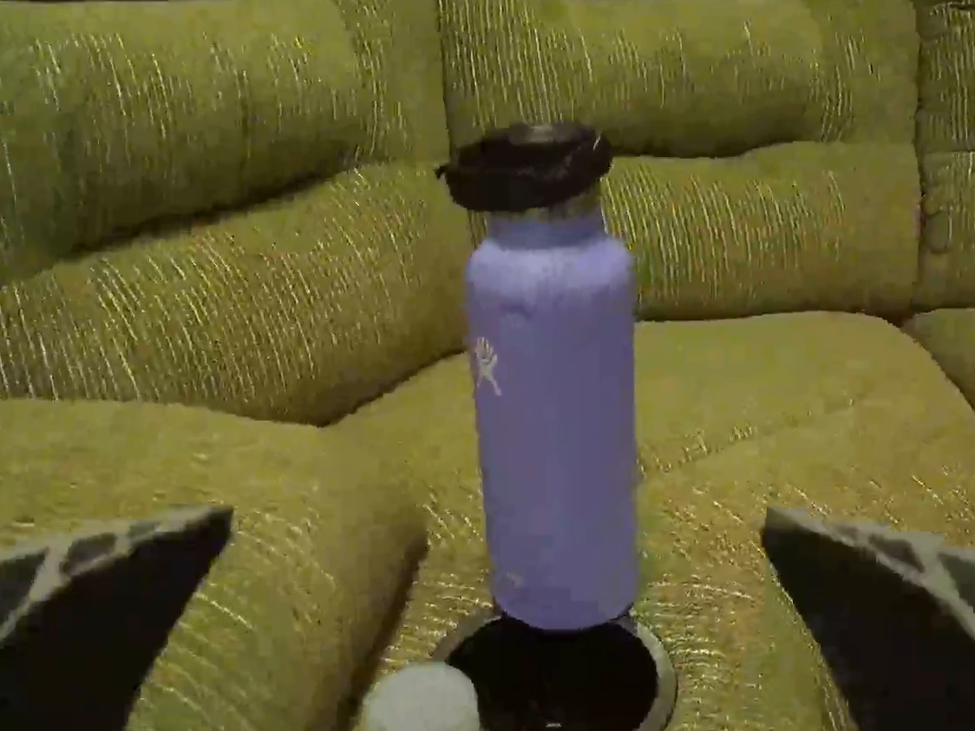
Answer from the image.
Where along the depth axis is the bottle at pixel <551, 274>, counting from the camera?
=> Depth: 341 millimetres.
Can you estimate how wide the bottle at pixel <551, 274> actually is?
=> My estimate is 70 millimetres.
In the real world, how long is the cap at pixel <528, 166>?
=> About 67 millimetres.
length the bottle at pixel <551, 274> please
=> Best guess, 231 millimetres.
